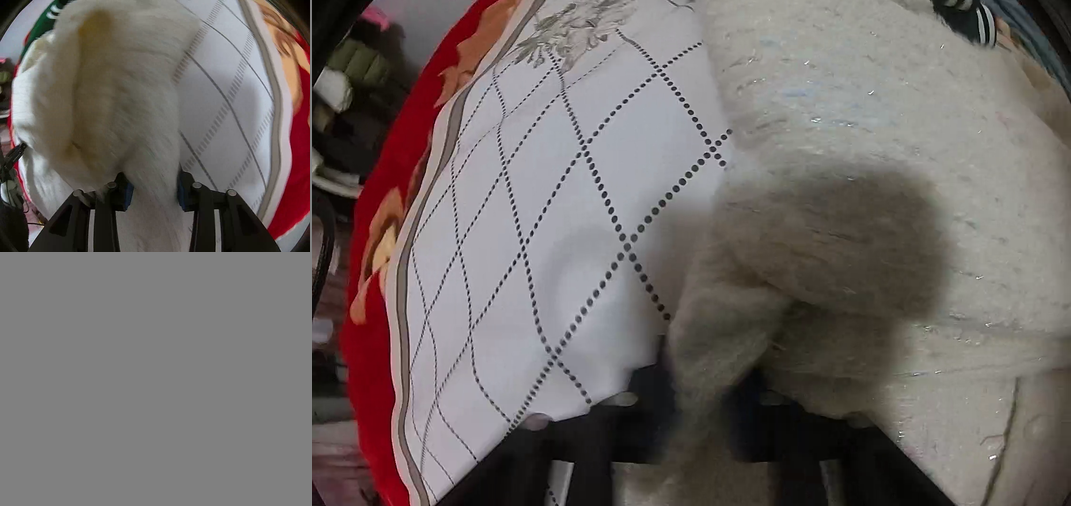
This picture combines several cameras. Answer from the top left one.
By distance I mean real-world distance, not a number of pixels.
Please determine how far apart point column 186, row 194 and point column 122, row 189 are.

It comes to 4.3 cm.

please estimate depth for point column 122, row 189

7.0 cm.

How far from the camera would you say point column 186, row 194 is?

Depth: 6.9 cm.

